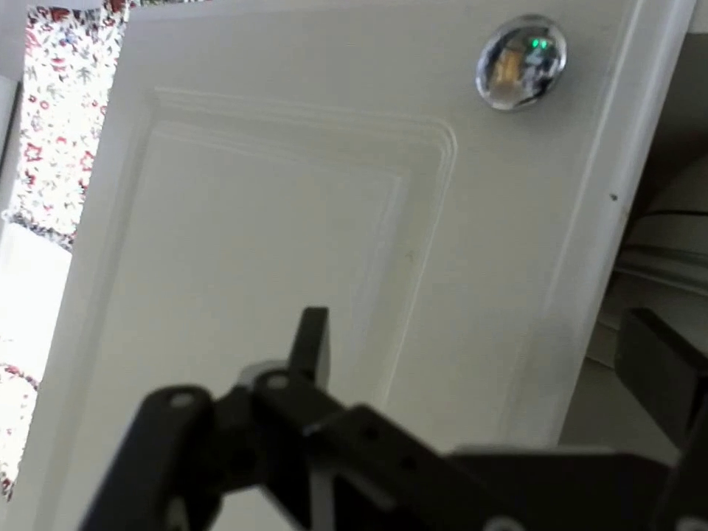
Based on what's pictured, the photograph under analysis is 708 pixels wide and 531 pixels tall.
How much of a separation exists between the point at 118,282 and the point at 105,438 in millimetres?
100

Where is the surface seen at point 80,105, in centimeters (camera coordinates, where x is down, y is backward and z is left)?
(-33.0, -113.6, 56.0)

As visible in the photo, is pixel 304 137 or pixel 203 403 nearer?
pixel 203 403

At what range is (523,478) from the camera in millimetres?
88

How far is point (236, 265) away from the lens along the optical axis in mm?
283

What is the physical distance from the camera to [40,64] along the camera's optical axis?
1161mm

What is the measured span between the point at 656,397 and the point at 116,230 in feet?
1.106

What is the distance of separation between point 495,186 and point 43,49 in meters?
1.264

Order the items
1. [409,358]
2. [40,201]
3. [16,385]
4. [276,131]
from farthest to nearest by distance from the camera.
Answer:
[40,201]
[16,385]
[276,131]
[409,358]

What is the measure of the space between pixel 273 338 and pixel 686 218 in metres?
0.196

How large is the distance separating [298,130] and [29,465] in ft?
1.103

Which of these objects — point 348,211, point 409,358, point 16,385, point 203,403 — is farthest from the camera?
point 16,385

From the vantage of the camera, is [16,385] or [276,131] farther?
[16,385]

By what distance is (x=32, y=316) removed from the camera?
1215 mm

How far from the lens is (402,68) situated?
22.5 centimetres

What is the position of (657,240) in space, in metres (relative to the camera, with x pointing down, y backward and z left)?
(-0.012, -0.247, -0.141)

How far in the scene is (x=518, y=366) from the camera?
0.577 ft

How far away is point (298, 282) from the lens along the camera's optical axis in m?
0.251

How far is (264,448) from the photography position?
4.55 inches

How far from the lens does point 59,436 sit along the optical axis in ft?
1.271

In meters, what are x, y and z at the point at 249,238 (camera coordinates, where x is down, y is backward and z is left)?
(-0.014, -0.279, 0.053)

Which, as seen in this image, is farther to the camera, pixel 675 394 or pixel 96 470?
pixel 96 470

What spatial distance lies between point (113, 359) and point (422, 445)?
0.313m
